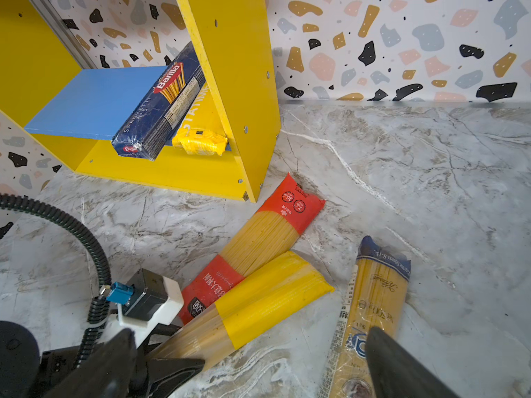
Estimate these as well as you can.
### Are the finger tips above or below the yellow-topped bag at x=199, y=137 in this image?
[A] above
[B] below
[B] below

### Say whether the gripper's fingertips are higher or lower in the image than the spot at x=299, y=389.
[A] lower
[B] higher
[B] higher

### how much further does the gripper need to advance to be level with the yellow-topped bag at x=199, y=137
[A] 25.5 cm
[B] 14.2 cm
[A] 25.5 cm

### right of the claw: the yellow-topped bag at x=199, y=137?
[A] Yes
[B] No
[B] No

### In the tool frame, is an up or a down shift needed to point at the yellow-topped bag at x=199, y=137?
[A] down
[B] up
[B] up

